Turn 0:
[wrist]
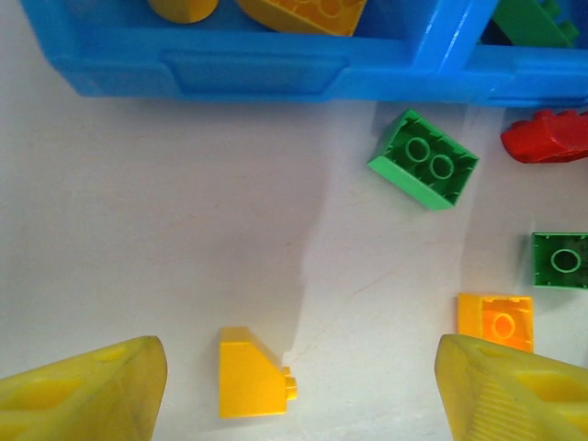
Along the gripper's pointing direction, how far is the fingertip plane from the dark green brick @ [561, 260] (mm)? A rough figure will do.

105 mm

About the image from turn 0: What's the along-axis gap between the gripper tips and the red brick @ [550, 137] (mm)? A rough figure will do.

124 mm

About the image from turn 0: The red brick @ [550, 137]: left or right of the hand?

Right

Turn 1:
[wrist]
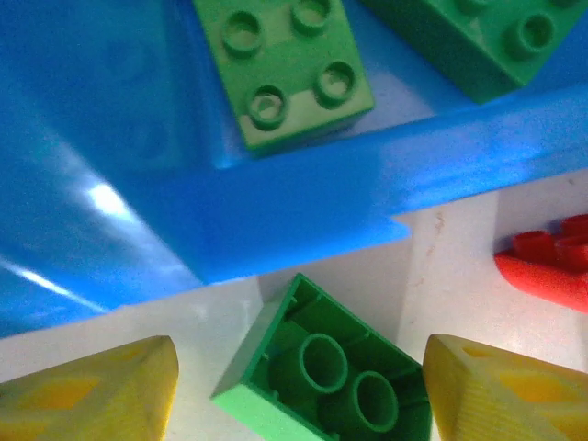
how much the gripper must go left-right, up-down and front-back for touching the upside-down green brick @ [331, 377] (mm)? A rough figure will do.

Right by 8 mm / down by 2 mm / back by 5 mm

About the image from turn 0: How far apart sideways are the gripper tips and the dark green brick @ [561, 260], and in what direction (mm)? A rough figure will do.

Right by 149 mm

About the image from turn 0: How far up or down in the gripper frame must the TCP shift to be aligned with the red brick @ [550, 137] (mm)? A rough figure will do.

Up by 29 mm

